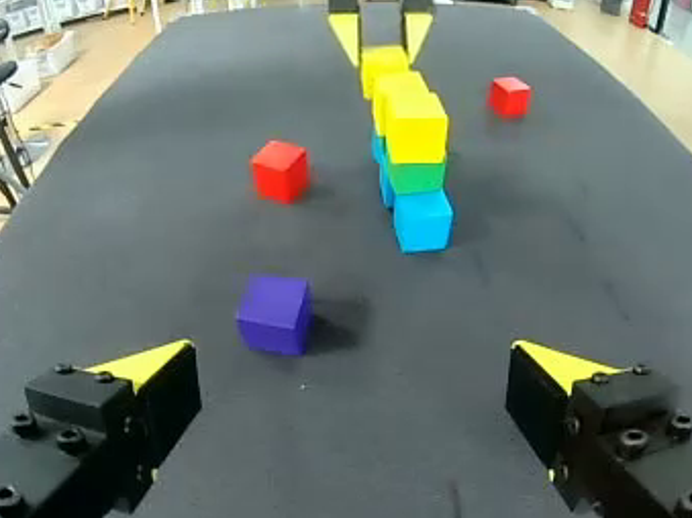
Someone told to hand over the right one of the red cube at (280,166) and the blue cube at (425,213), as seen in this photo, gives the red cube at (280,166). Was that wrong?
yes
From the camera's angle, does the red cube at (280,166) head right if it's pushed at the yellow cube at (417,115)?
yes
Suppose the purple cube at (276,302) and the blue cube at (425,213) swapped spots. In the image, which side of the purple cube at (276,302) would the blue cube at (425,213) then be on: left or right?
left
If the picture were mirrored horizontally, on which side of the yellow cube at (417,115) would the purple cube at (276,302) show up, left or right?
right
